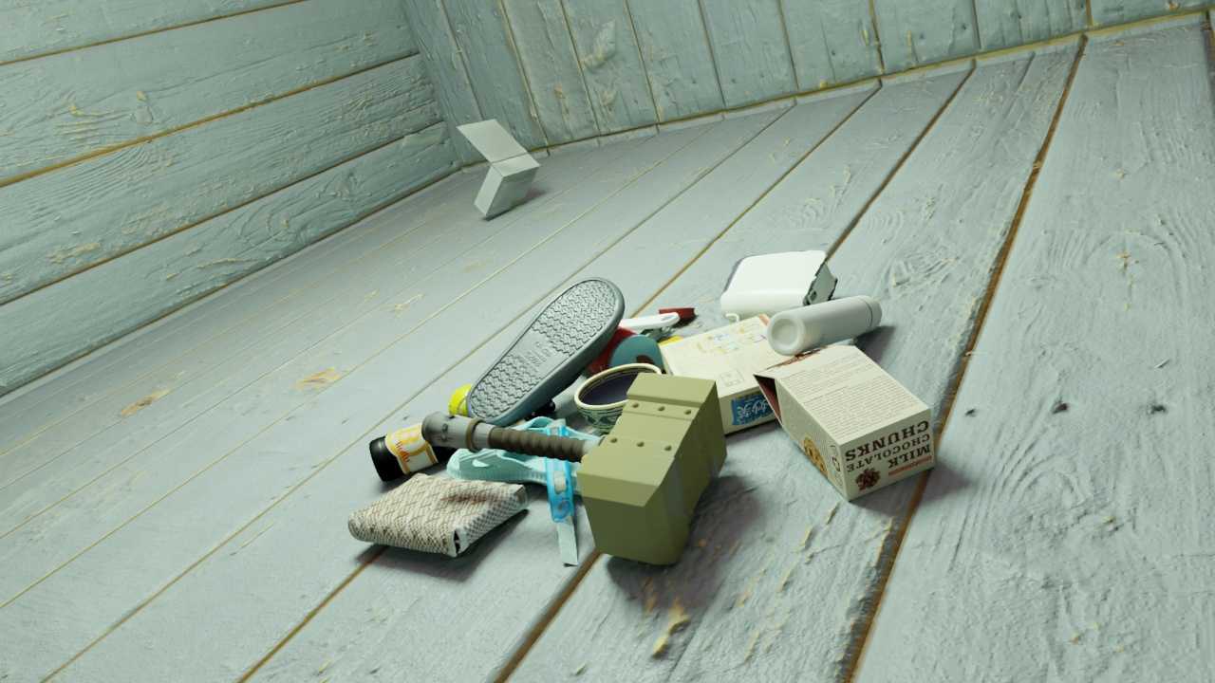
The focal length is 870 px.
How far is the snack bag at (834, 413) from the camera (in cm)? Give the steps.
Edges: (802, 355), (907, 477)
Real size parallel to the image plane ≈ 16.8 cm
Apparent size = √((907 - 802)² + (477 - 355)²) = 161 px
Distance = focal length × real size / apparent size = 870 × 16.8 / 161 = 90.8 cm
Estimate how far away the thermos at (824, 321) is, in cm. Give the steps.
Edges: (767, 338), (881, 310)
Real size parallel to the image plane ≈ 14.6 cm
Apparent size = √((881 - 767)² + (338 - 310)²) = 117 px
Distance = focal length × real size / apparent size = 870 × 14.6 / 117 = 108.6 cm
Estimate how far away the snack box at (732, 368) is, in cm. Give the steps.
Edges: (665, 372), (768, 342)
Real size parallel to the image plane ≈ 13.4 cm
Apparent size = √((768 - 665)² + (372 - 342)²) = 107 px
Distance = focal length × real size / apparent size = 870 × 13.4 / 107 = 109.0 cm
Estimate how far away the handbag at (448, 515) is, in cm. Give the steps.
Edges: (347, 525), (525, 490)
Real size parallel to the image plane ≈ 20.7 cm
Apparent size = √((525 - 347)² + (525 - 490)²) = 181 px
Distance = focal length × real size / apparent size = 870 × 20.7 / 181 = 99.5 cm
